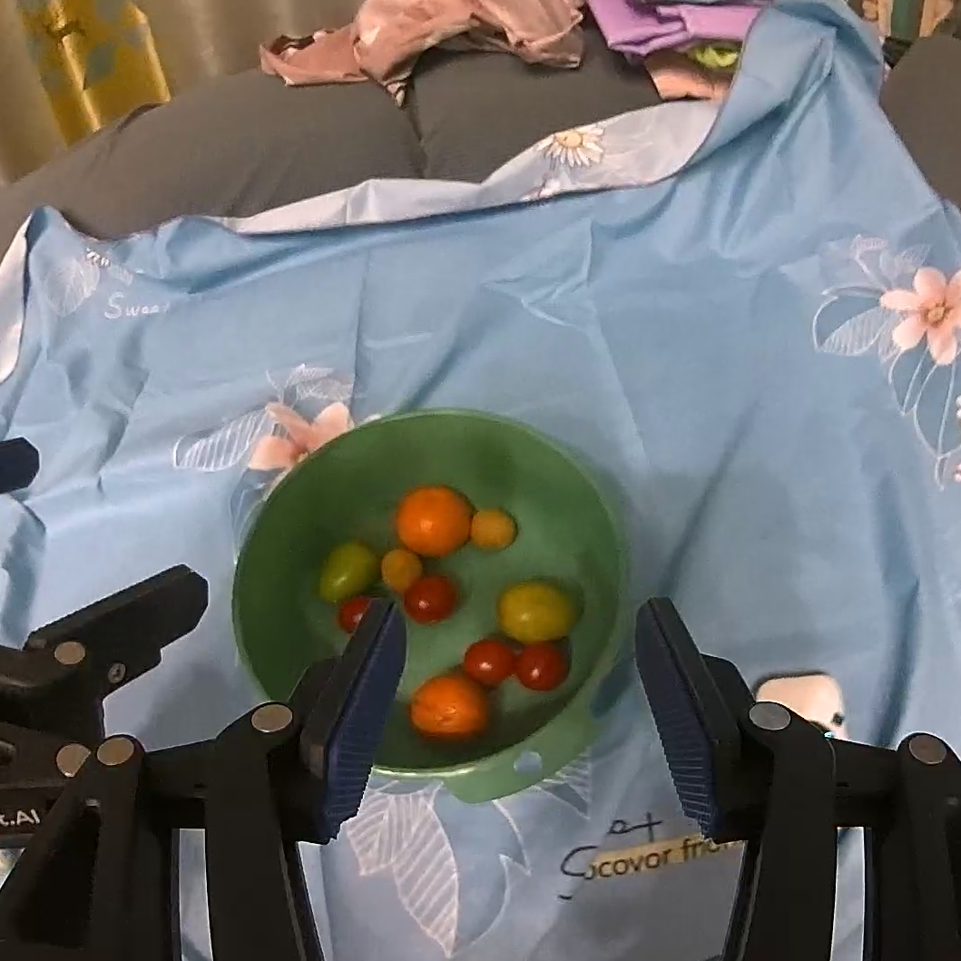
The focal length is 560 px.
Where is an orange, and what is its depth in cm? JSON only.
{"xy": [435, 517], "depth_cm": 33.4}
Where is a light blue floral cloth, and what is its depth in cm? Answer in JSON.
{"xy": [762, 333], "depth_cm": 47.4}
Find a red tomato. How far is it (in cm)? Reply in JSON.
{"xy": [490, 661], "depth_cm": 29.1}
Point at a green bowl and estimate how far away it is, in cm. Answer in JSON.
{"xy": [344, 493], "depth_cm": 33.7}
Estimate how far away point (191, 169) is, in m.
0.488
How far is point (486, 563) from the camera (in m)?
0.350
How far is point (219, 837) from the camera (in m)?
0.048
